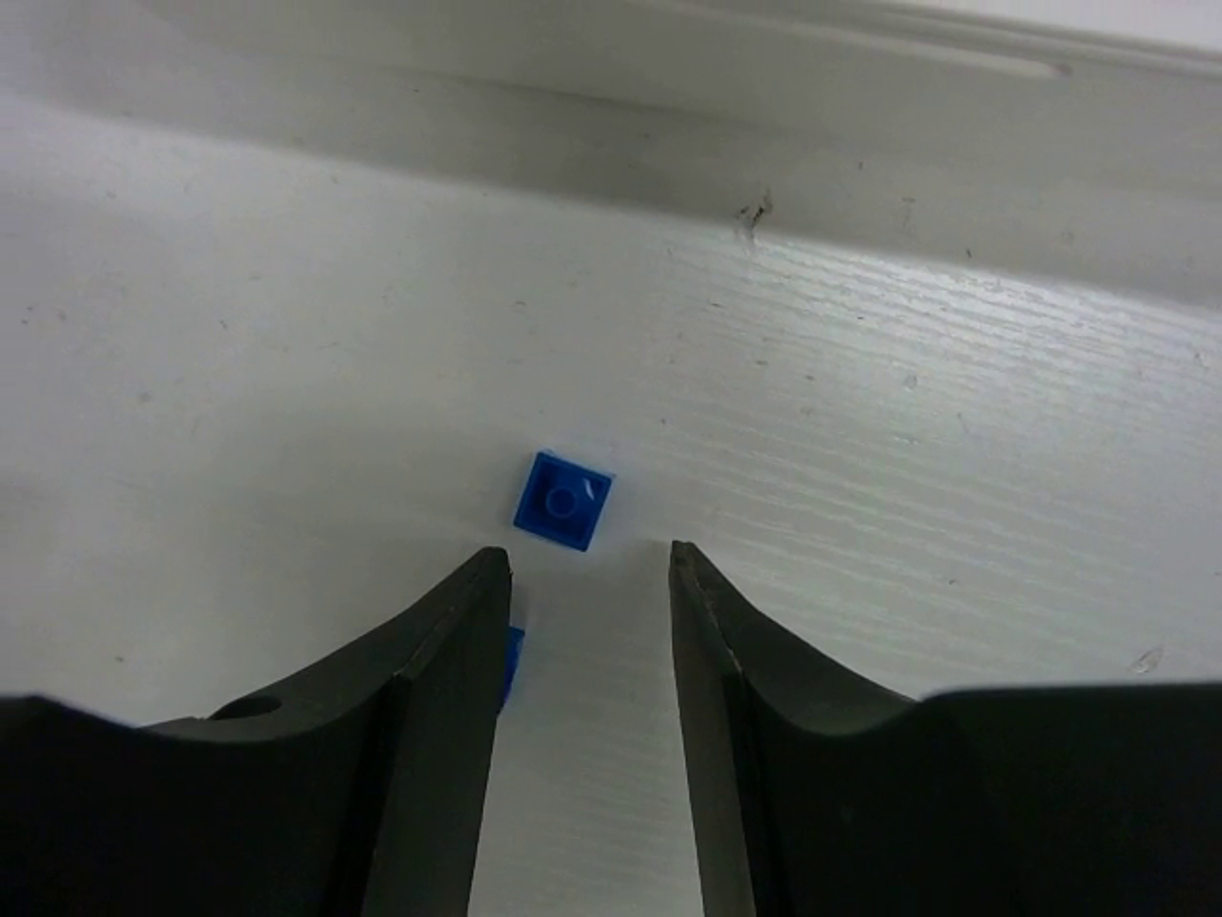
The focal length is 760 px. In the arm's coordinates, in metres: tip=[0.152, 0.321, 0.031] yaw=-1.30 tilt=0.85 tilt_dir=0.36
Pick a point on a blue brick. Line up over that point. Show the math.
Blue brick: at (566, 495)
Going straight down, the gripper lands at: (593, 555)
Offset right in the picture: about -0.006 m
Offset up in the picture: about 0.013 m
Picture right, in the arm's axes = (cos(yaw), sin(yaw)) = (cos(-1.30), sin(-1.30)) = (0.267, -0.964)
Picture up, in the arm's axes = (-sin(yaw), cos(yaw)) = (0.964, 0.267)
Move = offset right * picture right + offset up * picture up = -0.006 * (0.267, -0.964) + 0.013 * (0.964, 0.267) = (0.011, 0.009) m
Target = tip + move = (0.152, 0.321) + (0.011, 0.009) = (0.163, 0.330) m
Distance to move = sqrt(0.011^2 + 0.009^2) = 0.014 m
Lined up before the move (within 0.02 m)? 0.014 < 0.02, so yes
